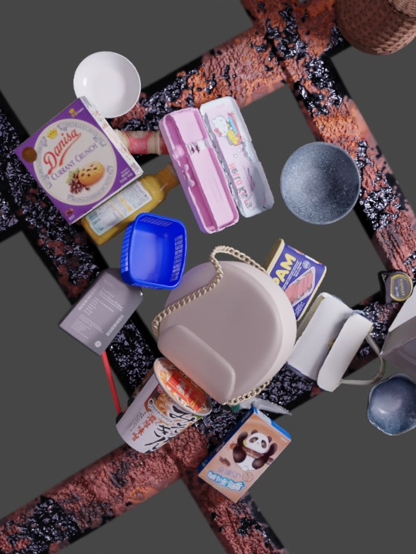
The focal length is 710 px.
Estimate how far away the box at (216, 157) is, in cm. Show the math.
Opposite edges: (185, 108), (231, 226)
True size: about 20.9 cm
Size in pixels = sqrt((231 - 185)^2 + (226 - 108)^2) = 127 px
Distance from the camera = focal length * true size / size in pixels = 710 * 20.9 / 127 = 116.8 cm
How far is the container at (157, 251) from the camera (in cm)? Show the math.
Opposite edges: (152, 213), (152, 289)
True size: about 12.1 cm
Size in pixels = 289 - 213 = 76 px
Distance from the camera = focal length * true size / size in pixels = 710 * 12.1 / 76 = 113.0 cm
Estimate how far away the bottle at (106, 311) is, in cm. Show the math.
Opposite edges: (119, 270), (68, 334)
True size: about 13.4 cm
Size in pixels = sqrt((119 - 68)^2 + (334 - 270)^2) = 82 px
Distance from the camera = focal length * true size / size in pixels = 710 * 13.4 / 82 = 116.0 cm
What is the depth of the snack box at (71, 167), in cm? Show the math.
Opposite edges: (48, 122), (108, 199)
True size: about 15.5 cm
Size in pixels = sqrt((108 - 48)^2 + (199 - 122)^2) = 98 px
Distance from the camera = focal length * true size / size in pixels = 710 * 15.5 / 98 = 112.3 cm
